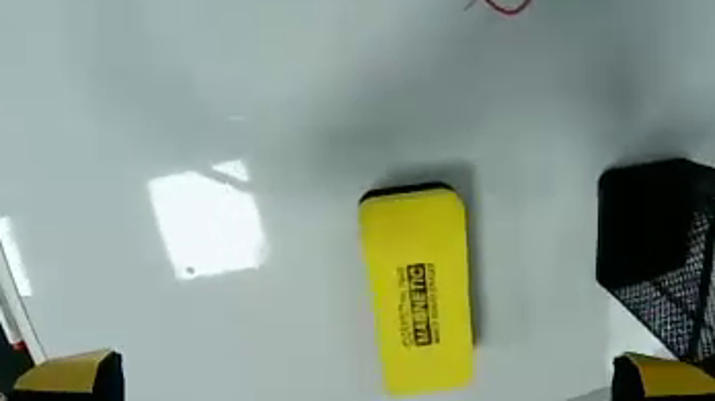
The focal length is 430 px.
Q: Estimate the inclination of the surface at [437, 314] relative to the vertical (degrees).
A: 90
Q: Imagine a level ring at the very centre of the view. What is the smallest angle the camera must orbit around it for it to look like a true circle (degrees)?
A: 14
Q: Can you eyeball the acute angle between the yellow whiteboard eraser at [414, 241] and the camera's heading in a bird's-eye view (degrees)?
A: 10
